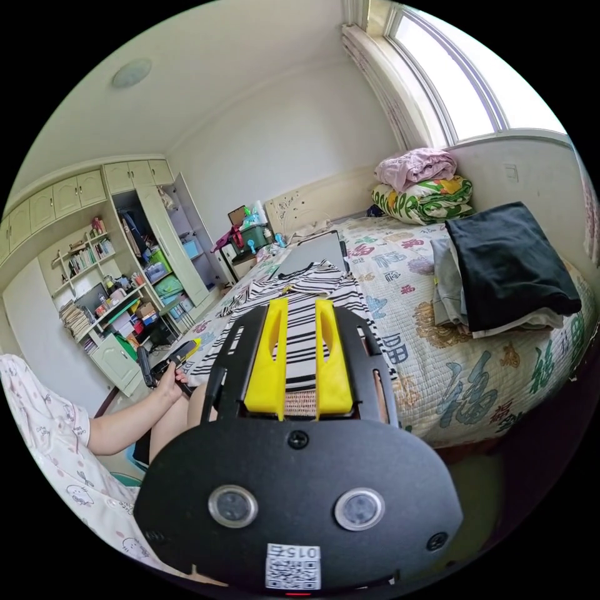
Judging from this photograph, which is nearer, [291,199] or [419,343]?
[419,343]

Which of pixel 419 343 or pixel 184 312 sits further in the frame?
pixel 184 312

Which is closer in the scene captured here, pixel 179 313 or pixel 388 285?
pixel 388 285

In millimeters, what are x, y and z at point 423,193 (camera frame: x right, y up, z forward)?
(1129, 988, 1139)

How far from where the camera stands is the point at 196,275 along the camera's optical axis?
350.4 cm

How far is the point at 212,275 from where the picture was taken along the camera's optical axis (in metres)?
4.10

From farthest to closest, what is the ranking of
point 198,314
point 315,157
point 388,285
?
point 198,314
point 315,157
point 388,285

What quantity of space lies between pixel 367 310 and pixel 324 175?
2983 millimetres

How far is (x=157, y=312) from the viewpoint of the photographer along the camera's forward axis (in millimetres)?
2620

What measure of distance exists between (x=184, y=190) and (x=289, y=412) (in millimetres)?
4658

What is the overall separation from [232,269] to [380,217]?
8.773 feet

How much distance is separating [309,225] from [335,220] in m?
0.47

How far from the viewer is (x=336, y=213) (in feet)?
9.18

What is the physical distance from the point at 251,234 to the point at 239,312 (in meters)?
2.33

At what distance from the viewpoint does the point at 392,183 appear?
143.0 cm

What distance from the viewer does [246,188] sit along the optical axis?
2.94m

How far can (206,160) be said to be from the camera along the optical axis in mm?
2673

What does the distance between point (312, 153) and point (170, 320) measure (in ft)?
13.08

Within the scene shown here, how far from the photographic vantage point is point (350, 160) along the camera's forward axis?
7.723 feet

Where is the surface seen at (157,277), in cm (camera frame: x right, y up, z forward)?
(-266.6, 51.2, 269.2)

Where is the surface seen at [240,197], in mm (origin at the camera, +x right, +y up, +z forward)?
(-1136, 2139, 3058)

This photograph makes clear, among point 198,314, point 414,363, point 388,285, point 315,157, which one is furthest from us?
point 198,314

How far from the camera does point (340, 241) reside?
1688 mm
